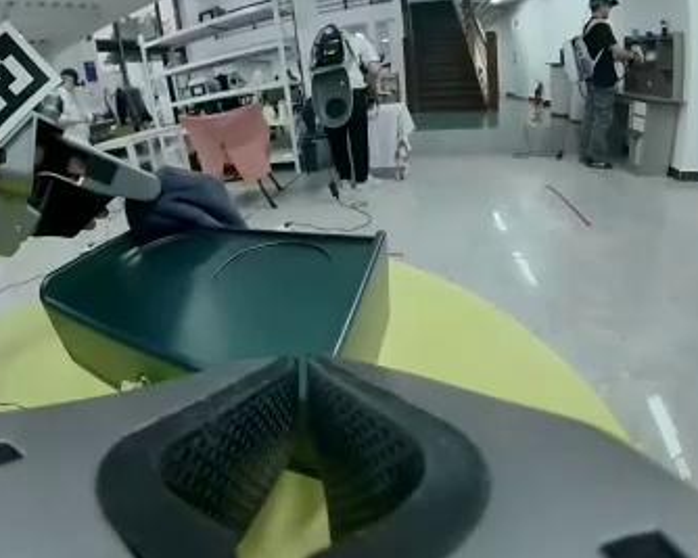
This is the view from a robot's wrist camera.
(1) Of the surface at (500, 270) and the surface at (333, 72), which sits deeper in the scene?
Solution: surface at (333, 72)
(2) What depth would a depth sensor at the camera report for the surface at (366, 103) (m)? Number only.
Solution: 2.31
(3) Work out how far the surface at (316, 216) is from the camera's viewpoint. I need it in m. Number only.
Solution: 2.28
(4) How far is the surface at (536, 193) from where the picture was taken (m)? Number only.
Solution: 2.30
(5) which is nearer, the surface at (561, 17) or the surface at (575, 276)
Solution: surface at (575, 276)
